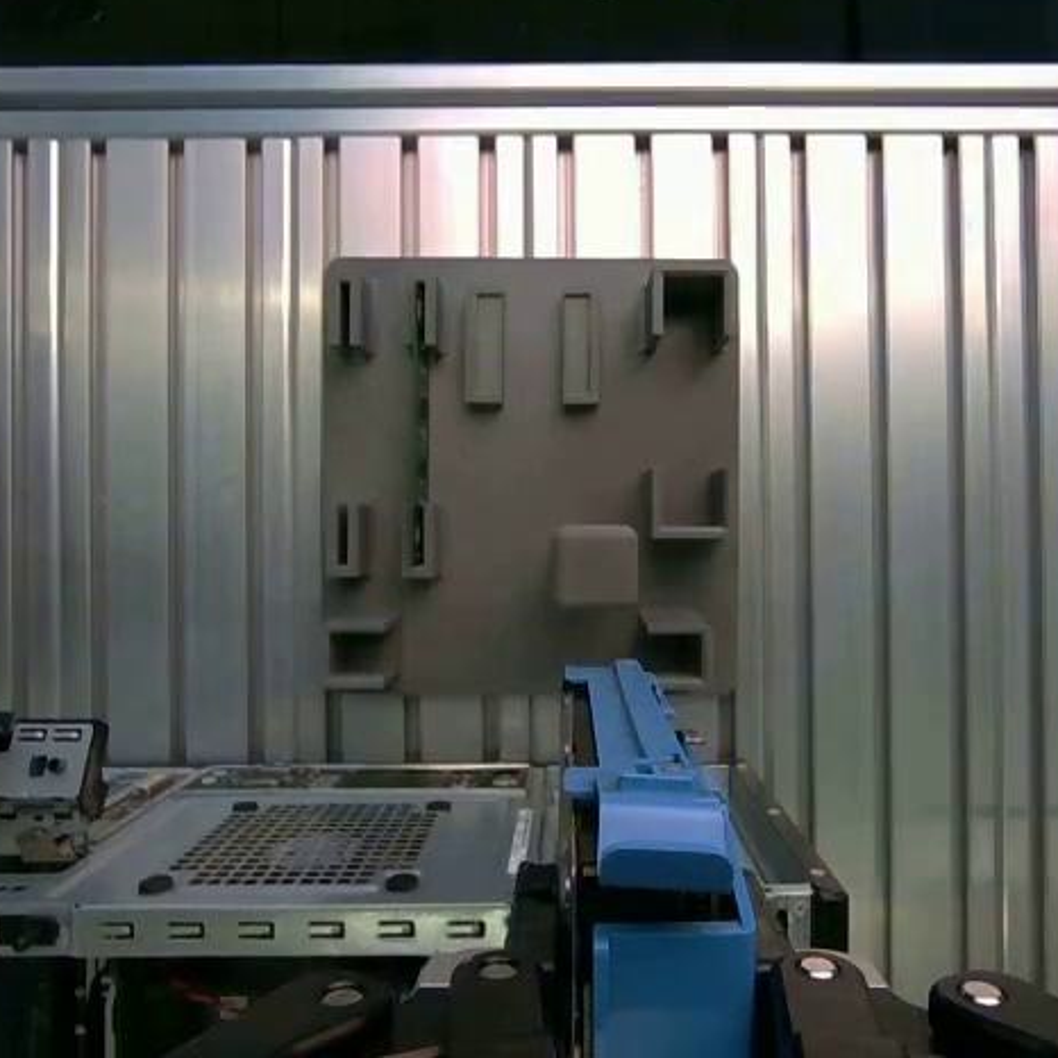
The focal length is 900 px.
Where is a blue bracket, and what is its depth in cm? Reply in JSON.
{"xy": [670, 979], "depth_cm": 11.1}
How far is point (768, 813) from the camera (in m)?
0.365
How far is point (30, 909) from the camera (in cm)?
27.9
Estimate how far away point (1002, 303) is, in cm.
46.1
